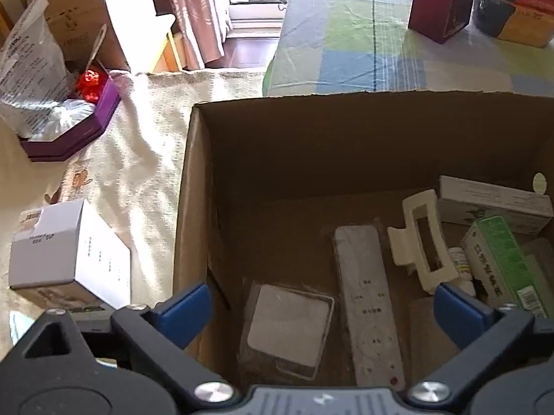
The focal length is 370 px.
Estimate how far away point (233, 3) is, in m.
1.72
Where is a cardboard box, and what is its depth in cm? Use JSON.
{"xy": [192, 198], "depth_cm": 20.8}
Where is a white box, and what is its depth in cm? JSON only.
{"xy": [65, 254], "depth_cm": 39.8}
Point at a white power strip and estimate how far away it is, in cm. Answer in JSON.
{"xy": [371, 302], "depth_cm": 28.4}
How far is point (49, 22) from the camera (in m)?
0.71
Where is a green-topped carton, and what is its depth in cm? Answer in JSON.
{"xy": [500, 262], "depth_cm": 26.5}
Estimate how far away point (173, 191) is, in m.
0.67
